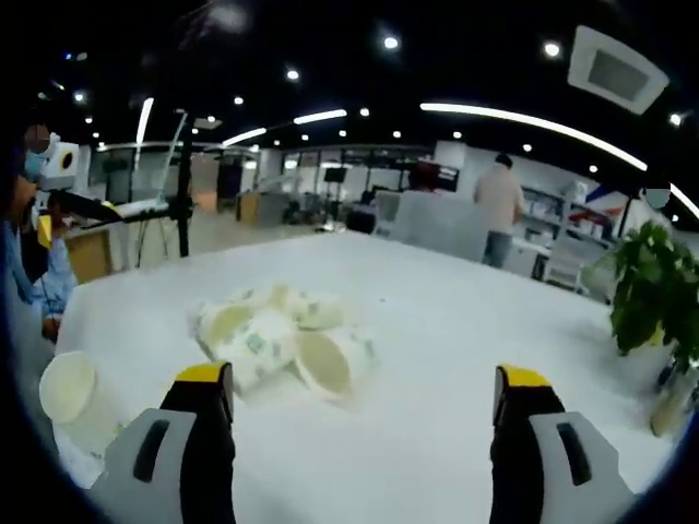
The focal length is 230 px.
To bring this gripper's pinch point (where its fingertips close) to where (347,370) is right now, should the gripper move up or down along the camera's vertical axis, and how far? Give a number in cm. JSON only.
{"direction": "down", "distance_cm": 3.6}

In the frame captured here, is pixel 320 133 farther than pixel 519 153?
Yes

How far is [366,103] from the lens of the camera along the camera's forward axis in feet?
11.591

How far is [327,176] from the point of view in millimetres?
4772

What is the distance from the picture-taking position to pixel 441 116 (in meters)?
3.739

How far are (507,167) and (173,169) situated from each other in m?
6.888

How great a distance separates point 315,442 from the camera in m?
0.153

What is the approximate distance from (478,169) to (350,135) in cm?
321.4

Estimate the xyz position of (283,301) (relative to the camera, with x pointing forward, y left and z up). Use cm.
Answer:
(28.5, 10.0, -4.7)

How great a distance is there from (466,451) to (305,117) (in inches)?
208.00

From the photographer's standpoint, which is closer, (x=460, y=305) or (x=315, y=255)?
(x=460, y=305)

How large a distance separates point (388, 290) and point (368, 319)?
137mm

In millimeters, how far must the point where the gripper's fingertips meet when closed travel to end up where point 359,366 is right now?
79

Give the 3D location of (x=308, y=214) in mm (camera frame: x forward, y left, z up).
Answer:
(5670, 1332, 1288)

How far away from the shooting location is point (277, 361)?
206 millimetres

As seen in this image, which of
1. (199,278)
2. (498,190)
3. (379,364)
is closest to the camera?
(379,364)

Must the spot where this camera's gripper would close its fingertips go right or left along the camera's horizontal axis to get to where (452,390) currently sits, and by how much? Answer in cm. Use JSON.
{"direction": "right", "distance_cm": 9.7}

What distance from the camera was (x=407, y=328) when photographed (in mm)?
363

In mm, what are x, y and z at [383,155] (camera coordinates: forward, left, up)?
(5276, -561, 2722)

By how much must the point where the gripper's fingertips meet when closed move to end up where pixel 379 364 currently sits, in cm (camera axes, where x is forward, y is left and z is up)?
(14.3, -1.2, -6.8)

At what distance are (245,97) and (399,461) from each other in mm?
5024

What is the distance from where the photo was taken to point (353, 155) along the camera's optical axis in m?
5.339

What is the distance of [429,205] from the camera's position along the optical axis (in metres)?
1.039

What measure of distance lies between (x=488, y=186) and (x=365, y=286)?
6.852ft

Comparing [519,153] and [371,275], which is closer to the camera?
[371,275]

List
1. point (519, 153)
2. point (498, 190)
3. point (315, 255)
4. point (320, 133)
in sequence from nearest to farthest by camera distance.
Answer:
point (315, 255) → point (498, 190) → point (519, 153) → point (320, 133)

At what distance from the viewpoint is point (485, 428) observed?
17.0cm
